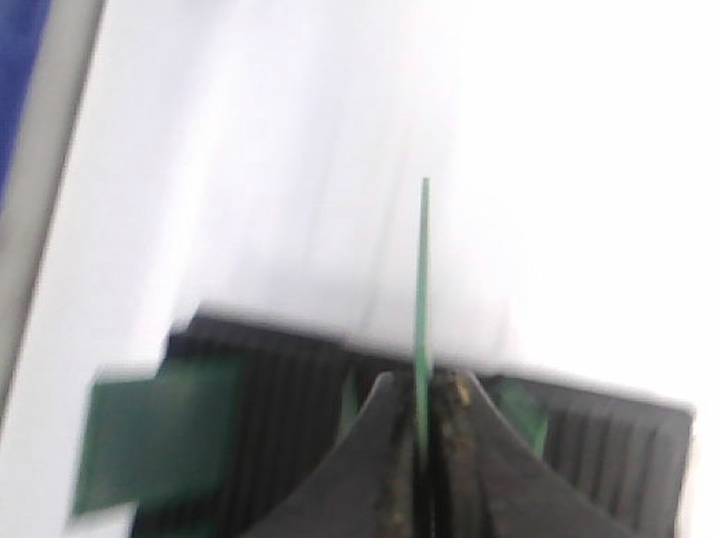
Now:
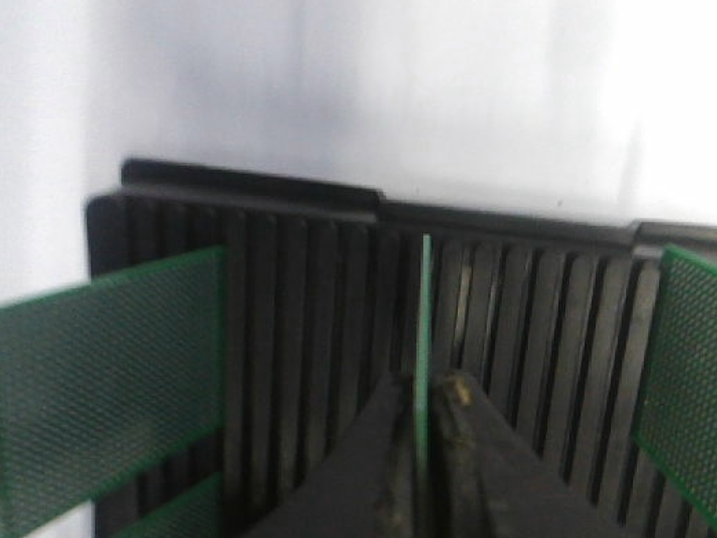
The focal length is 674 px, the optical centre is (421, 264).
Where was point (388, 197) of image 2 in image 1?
[345, 348]
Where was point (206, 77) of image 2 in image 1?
[250, 269]
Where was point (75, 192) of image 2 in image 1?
[162, 332]
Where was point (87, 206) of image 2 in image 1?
[167, 340]
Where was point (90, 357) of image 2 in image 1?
[151, 418]
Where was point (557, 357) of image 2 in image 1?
hidden
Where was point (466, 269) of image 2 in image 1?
hidden
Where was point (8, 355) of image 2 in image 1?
[111, 405]
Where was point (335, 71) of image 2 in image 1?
[326, 270]
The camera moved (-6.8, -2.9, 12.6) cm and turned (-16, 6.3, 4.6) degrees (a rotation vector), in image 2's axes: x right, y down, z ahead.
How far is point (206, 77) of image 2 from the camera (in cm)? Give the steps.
Same point in image 1: (250, 269)
Lens distortion: small
With the camera's turn undone = (250, 269) rotated by (16, -6.3, -4.6) degrees = (153, 91)
Parallax in x = 153 − 206 = -53 px
Pixels from centre = 153 − 421 = -268 px
Depth = (focal length × move right − pixels from centre × move ahead) / parallax = (674 × (-6.8) − (-268) × 12.6) / (-53) = (-4583.2 − (-3376.8)) / (-53) = -1206.4 / (-53) = 22.8 cm
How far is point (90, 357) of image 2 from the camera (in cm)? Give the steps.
Same point in image 1: (151, 418)
Lens distortion: small
With the camera's turn undone = (151, 418) rotated by (16, -6.3, -4.6) degrees = (76, 255)
Parallax in y = 255 − 357 = -102 px
Pixels from centre = 255 − 264 = -9 px
Depth = (focal length × move down − pixels from centre × move ahead) / parallax = (674 × (-2.9) − (-9) × 12.6) / (-102) = (-1954.6 − (-113.4)) / (-102) = -1841.2 / (-102) = 18.1 cm
